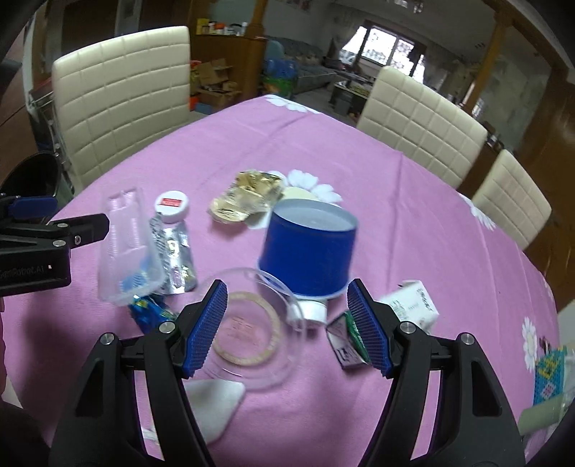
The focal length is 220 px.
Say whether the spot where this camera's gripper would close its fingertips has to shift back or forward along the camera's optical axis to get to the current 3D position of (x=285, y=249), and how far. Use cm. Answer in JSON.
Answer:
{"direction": "forward", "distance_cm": 2.7}

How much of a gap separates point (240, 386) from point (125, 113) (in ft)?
1.994

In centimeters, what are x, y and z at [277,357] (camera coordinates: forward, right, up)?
(15.6, -0.7, -10.2)

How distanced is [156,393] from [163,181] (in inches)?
10.20

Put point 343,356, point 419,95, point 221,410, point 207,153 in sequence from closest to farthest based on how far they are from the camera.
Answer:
point 221,410
point 343,356
point 207,153
point 419,95

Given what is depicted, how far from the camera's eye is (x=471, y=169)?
0.515m

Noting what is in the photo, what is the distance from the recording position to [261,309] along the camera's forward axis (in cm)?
17.8

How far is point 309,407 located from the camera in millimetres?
133

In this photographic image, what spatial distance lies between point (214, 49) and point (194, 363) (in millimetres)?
2581

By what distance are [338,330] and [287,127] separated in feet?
1.218

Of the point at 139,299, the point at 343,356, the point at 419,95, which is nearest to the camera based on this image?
the point at 139,299

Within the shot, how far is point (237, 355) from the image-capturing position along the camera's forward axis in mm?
150

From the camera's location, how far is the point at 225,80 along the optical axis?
1.826 meters

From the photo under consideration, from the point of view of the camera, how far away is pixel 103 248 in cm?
16.9

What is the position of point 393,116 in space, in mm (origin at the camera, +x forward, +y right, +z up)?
(530, 310, 331)

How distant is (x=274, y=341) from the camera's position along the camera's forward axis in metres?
0.164

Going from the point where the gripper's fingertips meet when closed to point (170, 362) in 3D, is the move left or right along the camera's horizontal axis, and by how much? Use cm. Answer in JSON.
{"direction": "left", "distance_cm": 3.8}

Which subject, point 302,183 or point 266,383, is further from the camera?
point 302,183

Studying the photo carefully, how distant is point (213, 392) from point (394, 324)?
127 millimetres

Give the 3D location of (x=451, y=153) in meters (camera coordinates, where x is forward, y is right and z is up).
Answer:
(0.507, 0.502, 0.232)

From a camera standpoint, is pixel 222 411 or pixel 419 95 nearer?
pixel 222 411

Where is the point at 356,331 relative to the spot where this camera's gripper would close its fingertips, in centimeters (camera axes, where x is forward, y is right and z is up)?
(1.7, 5.0, -3.8)

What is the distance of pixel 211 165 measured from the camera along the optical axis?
28.1 cm

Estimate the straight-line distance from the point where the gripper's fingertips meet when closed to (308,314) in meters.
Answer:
0.038

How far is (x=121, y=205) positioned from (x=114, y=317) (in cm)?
13.3

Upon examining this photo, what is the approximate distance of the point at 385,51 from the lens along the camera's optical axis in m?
3.646
